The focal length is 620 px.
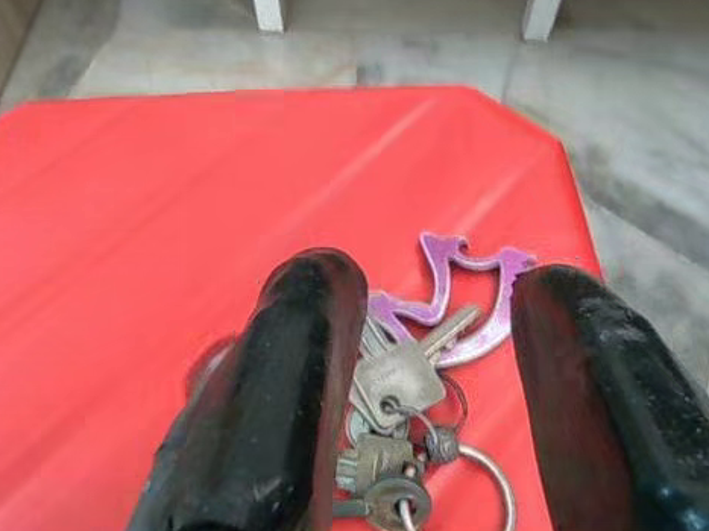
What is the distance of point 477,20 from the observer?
93.2 centimetres

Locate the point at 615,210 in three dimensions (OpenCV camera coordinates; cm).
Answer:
(33.7, -7.2, 76.9)

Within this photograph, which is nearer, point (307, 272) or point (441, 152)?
point (307, 272)

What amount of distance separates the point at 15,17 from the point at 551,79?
78.2 cm

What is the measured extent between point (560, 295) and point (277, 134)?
19.1cm

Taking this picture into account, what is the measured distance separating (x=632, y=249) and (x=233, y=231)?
0.645 metres

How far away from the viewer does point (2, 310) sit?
0.215 metres

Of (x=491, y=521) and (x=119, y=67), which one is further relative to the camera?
(x=119, y=67)

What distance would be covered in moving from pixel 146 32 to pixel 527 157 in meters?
0.842

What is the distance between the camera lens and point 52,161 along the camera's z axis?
9.75 inches

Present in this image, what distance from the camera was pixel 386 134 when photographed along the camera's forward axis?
254 millimetres

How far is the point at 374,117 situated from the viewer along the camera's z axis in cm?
25.9

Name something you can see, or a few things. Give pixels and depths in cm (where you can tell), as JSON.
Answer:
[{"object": "purple clip", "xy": [459, 292], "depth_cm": 21.7}, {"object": "plain metal ring", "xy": [465, 509]}, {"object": "red stool", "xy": [123, 229], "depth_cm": 23.0}]

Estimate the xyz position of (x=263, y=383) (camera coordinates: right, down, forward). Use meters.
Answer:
(-0.009, 0.012, 0.062)

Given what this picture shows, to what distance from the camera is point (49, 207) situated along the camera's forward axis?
9.31 inches

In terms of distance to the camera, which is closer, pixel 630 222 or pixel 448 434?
pixel 448 434

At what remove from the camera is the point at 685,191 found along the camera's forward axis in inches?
30.80

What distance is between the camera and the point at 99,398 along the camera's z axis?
199mm
